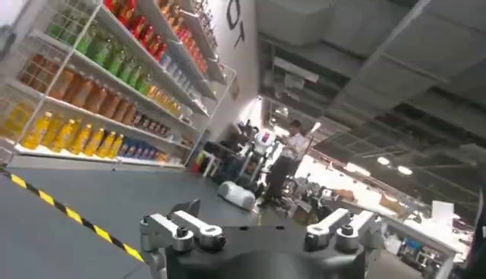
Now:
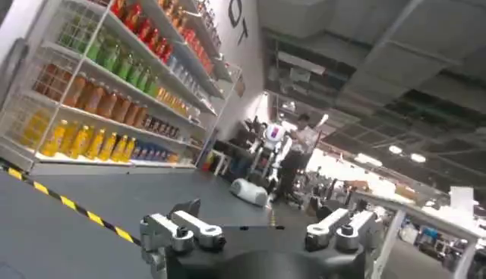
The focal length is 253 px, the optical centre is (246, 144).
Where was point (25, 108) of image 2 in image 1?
[7, 97]
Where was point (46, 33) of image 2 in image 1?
[35, 23]
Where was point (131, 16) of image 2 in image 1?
[126, 11]
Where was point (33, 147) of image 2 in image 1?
[14, 138]
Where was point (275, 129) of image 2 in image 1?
[266, 133]
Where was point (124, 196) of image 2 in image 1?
[107, 194]
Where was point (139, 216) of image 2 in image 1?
[120, 215]
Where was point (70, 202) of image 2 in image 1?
[48, 197]
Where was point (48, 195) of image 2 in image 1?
[25, 189]
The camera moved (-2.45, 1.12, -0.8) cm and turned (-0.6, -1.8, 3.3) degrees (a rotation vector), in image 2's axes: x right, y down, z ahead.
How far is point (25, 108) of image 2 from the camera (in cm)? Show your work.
Match in image 1: (7, 97)
Lens distortion: small
With the camera's turn undone = (7, 97) rotated by (0.6, 1.8, -3.3) degrees = (19, 109)
Disparity in x = 19 - 25 = -6 px, too small to triangulate
Estimated depth ≈ 157.5 cm
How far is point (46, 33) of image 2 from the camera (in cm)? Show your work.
Match in image 1: (35, 23)
Lens distortion: small
With the camera's turn undone = (35, 23) rotated by (0.6, 1.8, -3.3) degrees = (41, 35)
Disparity in x = 41 - 46 = -5 px, too small to triangulate
Estimated depth ≈ 154.9 cm
